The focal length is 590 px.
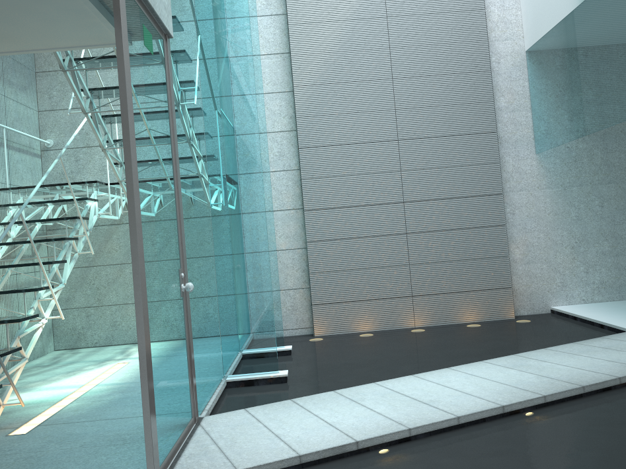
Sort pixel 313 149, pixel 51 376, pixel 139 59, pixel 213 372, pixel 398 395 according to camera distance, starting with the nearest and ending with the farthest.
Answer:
pixel 139 59, pixel 398 395, pixel 213 372, pixel 51 376, pixel 313 149

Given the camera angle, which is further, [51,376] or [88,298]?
[88,298]

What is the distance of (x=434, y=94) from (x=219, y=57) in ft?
8.36

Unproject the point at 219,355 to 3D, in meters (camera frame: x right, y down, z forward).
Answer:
(-0.63, 0.81, 3.97)

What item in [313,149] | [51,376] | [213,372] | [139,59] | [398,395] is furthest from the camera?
[313,149]

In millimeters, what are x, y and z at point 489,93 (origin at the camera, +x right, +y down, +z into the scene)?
(1765, -1411, 5798)

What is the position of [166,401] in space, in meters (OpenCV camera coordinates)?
(-0.63, 0.72, 2.55)

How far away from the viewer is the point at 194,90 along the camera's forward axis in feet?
12.4

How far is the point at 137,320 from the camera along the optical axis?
2256 mm

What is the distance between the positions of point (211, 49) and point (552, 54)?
3.24m

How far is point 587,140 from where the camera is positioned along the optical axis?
600cm

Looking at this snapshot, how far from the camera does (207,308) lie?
3.67m

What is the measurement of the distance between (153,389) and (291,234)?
3.68 meters

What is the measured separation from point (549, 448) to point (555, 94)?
3872 mm

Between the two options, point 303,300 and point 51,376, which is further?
point 303,300

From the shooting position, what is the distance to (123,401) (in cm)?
366

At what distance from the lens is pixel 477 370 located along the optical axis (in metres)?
3.65

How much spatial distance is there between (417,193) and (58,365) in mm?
3631

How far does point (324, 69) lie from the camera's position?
5.80 meters

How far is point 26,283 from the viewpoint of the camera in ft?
17.9

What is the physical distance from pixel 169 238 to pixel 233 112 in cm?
153

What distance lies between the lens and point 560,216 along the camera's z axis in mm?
5986
